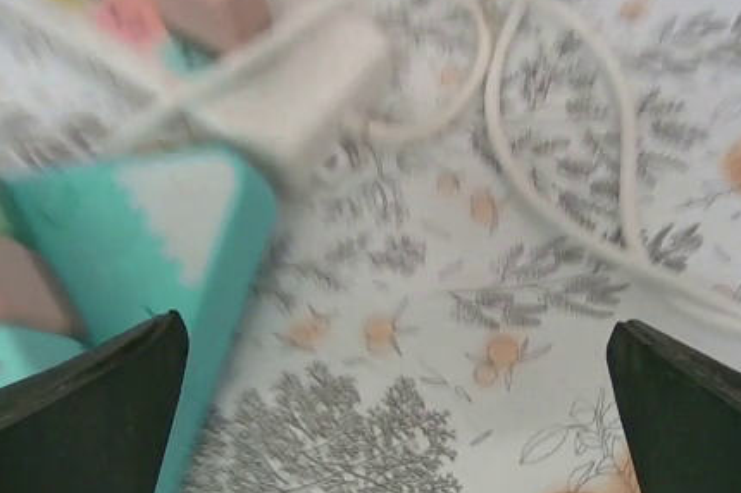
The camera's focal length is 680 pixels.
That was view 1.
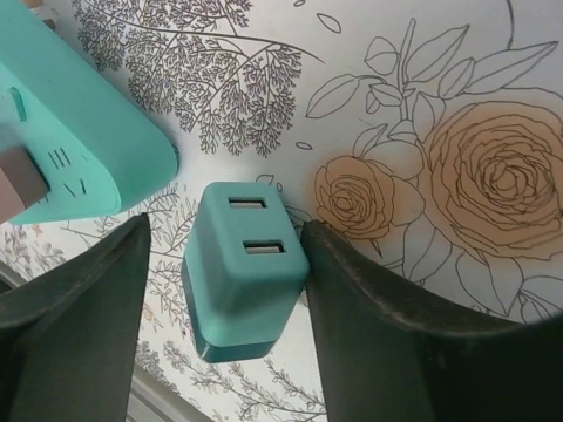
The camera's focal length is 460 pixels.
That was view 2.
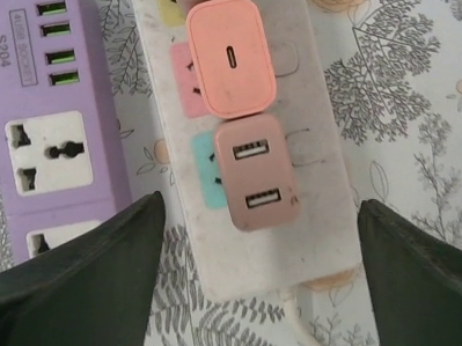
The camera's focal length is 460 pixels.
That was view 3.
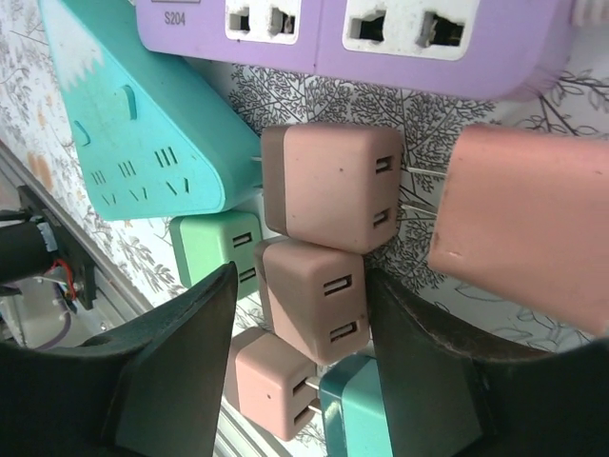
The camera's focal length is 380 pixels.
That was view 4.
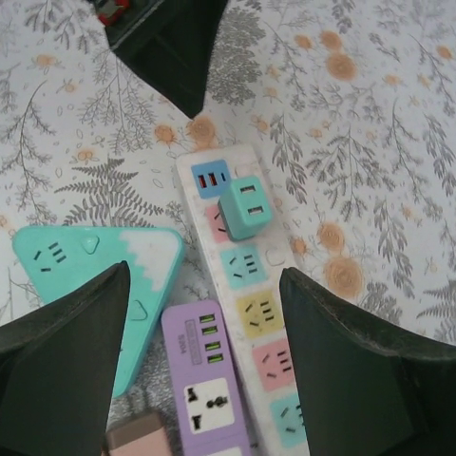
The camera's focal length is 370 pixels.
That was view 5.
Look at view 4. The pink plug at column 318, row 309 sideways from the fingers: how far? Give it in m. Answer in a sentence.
The lateral shift required before the jaws line up with the pink plug at column 318, row 309 is 0.006 metres to the right.
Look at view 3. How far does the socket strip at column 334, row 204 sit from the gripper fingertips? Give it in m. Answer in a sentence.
The straight-line distance between the gripper tips and the socket strip at column 334, row 204 is 0.071 metres.
